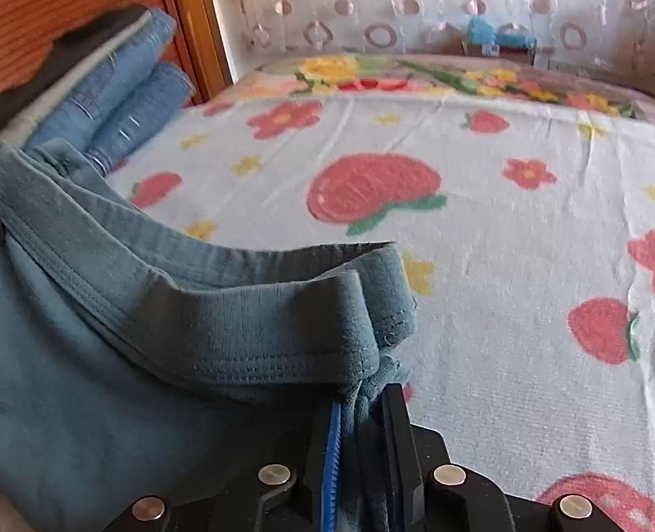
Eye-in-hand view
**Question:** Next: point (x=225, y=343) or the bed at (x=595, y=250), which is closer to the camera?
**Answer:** Point (x=225, y=343) sits closer.

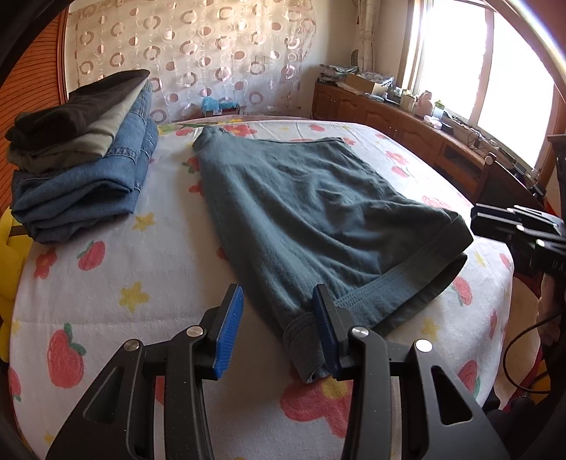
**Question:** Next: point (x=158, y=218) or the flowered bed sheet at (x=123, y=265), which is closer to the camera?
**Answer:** The flowered bed sheet at (x=123, y=265) sits closer.

